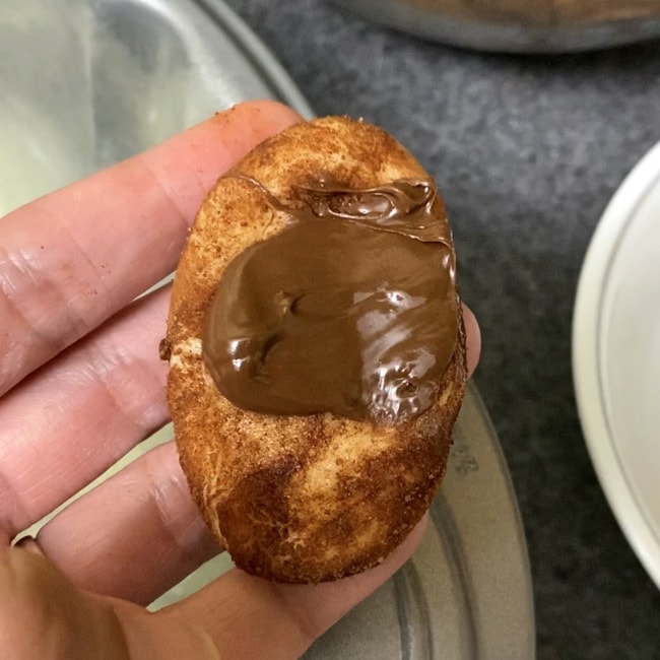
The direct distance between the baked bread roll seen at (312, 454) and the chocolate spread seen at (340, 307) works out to 0.023 m.
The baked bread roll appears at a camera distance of 0.197 m.
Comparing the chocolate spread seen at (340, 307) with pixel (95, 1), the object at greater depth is pixel (95, 1).
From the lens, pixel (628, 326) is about 0.253 m away.
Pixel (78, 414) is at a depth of 0.238 m.
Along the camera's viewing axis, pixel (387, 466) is 0.197 m out.
